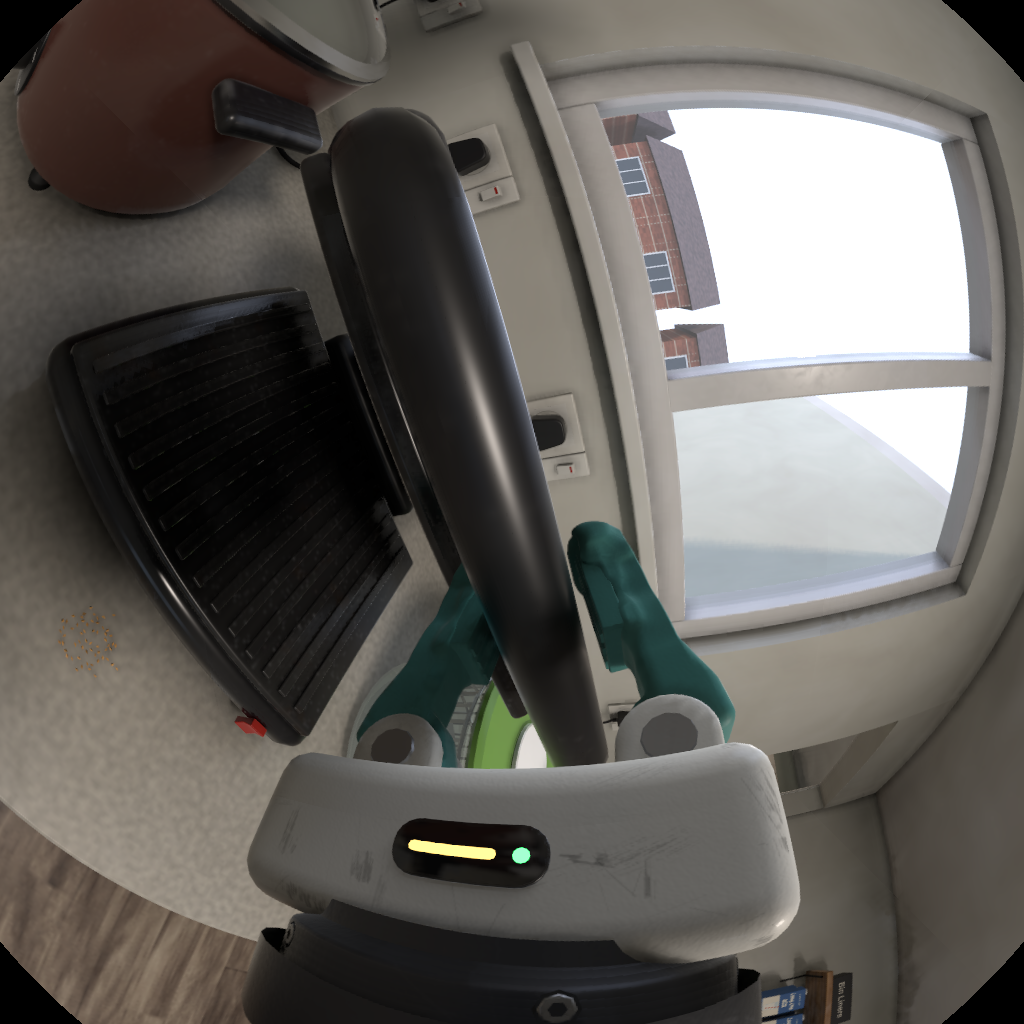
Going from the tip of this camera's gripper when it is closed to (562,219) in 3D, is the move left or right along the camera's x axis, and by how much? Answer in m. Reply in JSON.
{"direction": "right", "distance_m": 0.050}

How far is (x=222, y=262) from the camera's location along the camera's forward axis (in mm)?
229

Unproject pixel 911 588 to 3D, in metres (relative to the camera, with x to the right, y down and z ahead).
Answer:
(0.889, 0.170, 0.569)

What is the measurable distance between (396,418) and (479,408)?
7.6 centimetres

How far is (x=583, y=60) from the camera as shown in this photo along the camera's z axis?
0.270m

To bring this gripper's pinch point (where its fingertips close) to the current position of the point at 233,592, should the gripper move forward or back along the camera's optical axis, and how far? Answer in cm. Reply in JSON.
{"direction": "forward", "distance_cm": 6.7}

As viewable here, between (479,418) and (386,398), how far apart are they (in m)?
0.076

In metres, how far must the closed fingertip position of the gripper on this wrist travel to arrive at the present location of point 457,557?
0.047

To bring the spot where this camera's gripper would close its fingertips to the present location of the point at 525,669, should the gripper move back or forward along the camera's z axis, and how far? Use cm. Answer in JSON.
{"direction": "back", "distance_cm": 3.1}

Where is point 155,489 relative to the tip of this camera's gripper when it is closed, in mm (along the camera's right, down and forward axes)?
(-191, -26, 26)

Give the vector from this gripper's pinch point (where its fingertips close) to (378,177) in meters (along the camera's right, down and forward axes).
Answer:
(-0.031, -0.066, -0.078)

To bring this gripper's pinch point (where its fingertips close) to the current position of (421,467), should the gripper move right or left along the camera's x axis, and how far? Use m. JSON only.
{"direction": "left", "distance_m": 0.042}

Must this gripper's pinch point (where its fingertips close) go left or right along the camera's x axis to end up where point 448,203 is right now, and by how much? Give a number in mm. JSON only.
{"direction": "left", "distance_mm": 20}

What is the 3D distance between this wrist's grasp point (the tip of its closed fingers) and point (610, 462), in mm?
452

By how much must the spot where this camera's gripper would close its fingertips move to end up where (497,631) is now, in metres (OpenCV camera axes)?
(-0.014, 0.012, -0.034)

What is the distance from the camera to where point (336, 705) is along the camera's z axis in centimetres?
31.7

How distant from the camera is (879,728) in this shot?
0.828m

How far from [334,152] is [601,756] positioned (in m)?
0.176

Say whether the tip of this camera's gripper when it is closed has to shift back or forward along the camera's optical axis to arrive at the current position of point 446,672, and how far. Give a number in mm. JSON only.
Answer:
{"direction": "back", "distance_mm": 35}

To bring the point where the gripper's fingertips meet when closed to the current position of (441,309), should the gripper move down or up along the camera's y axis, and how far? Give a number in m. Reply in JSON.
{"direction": "up", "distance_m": 0.045}
